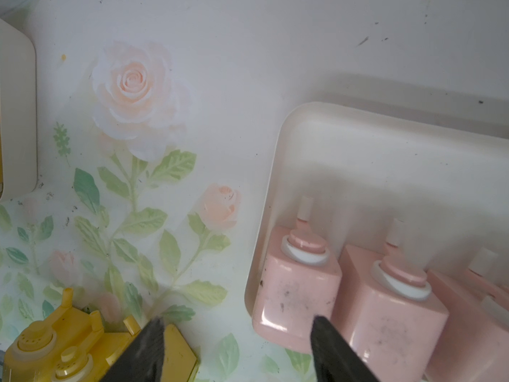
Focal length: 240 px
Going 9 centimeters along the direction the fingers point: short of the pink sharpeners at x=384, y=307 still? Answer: nope
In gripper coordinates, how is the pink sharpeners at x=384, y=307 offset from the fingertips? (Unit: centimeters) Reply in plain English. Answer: The TCP reaches the pink sharpeners at x=384, y=307 after a tool-frame translation of 9 centimeters to the right, 5 centimeters down and 5 centimeters forward.
